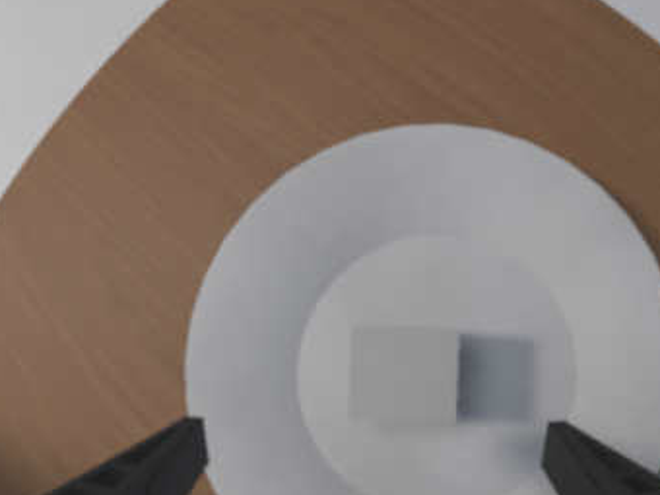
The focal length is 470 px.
fingertips to the plate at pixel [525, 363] - 0.081 m
gripper lateral delta to the spot at pixel [216, 274] - left by 0.056 m
wrist cam up-down from the tool axis to the spot at pixel [216, 274] - up by 0.029 m
fingers to the spot at pixel [216, 274] forward along the approach axis - 0.066 m
